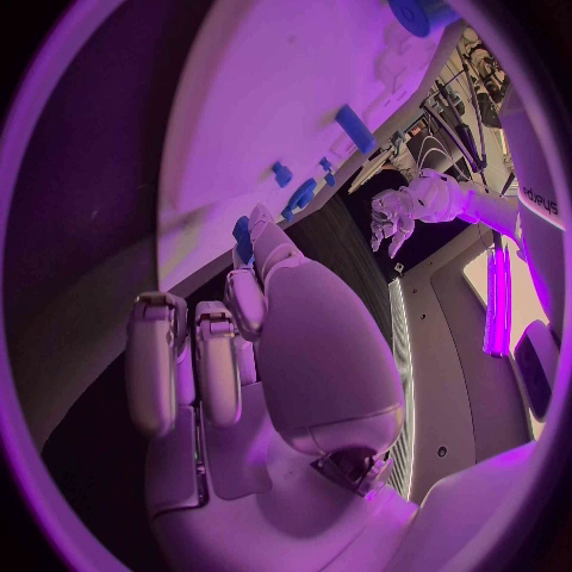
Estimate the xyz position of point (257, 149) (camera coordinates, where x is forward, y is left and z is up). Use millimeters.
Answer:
(84, 14, 66)

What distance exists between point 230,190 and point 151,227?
5.9 cm

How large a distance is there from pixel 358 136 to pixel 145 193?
0.16 metres

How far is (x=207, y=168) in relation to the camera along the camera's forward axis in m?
0.07

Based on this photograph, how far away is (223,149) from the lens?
64mm

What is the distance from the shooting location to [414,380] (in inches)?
48.49

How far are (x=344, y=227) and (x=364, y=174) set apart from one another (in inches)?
27.54

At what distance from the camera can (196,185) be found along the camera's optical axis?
0.229ft

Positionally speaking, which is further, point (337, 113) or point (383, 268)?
point (383, 268)

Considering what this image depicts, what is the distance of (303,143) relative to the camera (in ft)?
0.39

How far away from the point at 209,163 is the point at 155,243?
7.5cm

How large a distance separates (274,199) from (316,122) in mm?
113

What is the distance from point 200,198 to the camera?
8.1 centimetres

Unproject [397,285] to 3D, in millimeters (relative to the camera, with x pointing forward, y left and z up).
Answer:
(2338, -1999, 2)

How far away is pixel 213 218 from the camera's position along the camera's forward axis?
139mm

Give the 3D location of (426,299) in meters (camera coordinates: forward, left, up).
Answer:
(1.712, -2.038, -0.159)

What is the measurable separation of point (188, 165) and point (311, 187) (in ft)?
0.78

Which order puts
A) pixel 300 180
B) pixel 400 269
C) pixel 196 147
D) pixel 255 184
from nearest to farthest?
pixel 196 147
pixel 255 184
pixel 300 180
pixel 400 269

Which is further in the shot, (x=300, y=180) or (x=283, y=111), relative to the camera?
(x=300, y=180)

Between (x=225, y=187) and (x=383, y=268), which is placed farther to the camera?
(x=383, y=268)

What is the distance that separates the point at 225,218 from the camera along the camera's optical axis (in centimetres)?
15.7

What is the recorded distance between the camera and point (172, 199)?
0.07m

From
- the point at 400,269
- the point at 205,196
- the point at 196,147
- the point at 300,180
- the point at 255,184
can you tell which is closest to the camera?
the point at 196,147
